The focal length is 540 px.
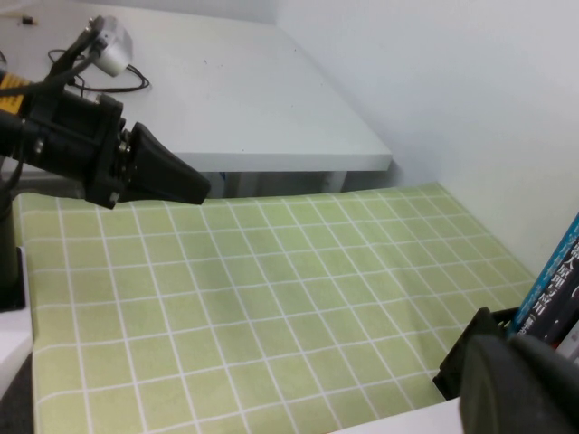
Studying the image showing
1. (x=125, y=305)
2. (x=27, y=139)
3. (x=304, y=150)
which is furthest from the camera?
(x=304, y=150)

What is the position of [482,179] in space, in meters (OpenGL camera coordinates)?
(0.308, 0.067, -0.845)

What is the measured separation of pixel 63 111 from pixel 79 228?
0.273 m

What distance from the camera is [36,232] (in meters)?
0.640

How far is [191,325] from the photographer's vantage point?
58.2 cm

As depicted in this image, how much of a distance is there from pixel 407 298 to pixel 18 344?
43.5 centimetres

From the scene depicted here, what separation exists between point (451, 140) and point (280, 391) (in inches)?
21.17

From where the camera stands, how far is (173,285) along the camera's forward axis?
0.620 meters

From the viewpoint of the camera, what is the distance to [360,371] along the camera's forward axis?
58.0cm

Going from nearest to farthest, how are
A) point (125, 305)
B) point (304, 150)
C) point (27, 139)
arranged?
point (27, 139), point (125, 305), point (304, 150)

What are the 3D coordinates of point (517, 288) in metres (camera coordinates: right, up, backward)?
(0.316, -0.088, -0.739)

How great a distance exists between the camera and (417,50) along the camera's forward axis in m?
0.939

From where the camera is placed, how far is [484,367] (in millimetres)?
100

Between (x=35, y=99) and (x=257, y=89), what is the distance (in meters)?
0.657

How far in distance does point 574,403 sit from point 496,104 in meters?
0.793

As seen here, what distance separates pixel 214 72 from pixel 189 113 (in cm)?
17.9

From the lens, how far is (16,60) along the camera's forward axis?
0.882 metres

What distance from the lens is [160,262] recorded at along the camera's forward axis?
2.114ft

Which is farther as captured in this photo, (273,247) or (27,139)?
(273,247)

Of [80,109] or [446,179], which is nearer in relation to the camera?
[80,109]

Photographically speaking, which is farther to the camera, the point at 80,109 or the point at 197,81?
the point at 197,81

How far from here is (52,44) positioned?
37.50 inches

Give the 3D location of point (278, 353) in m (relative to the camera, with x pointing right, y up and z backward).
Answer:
(-0.004, -0.138, -0.577)
